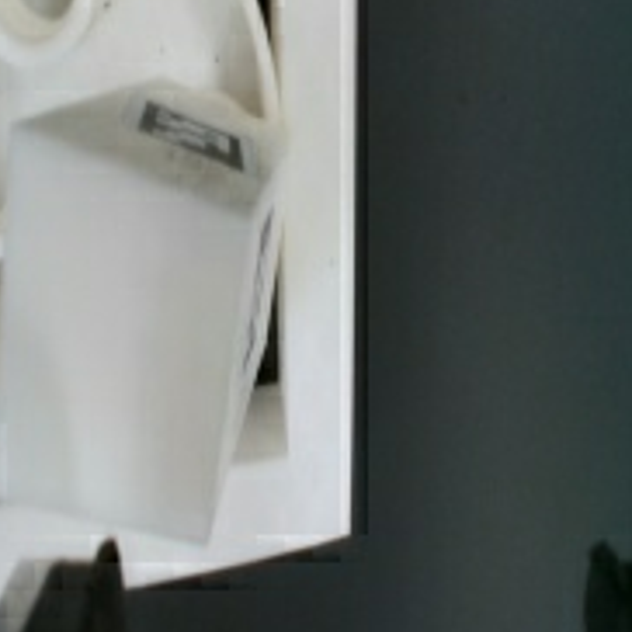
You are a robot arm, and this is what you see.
<question>What's the 3D distance pixel (335, 460) to pixel (22, 338)?</question>
<answer>around 10.1 centimeters</answer>
<question>What's the length of the vector from pixel (64, 286) to pixel (574, 515)?</question>
<answer>around 21.0 centimeters</answer>
<question>Pixel (519, 140) closer than pixel (64, 286)?</question>
<answer>no</answer>
<question>Would pixel (425, 401) be farther from the viewpoint than pixel (22, 338)?</question>
<answer>yes</answer>
<question>Work out how far pixel (203, 449) is from the camera's viewpoint.</question>
<answer>around 9.5 centimeters</answer>
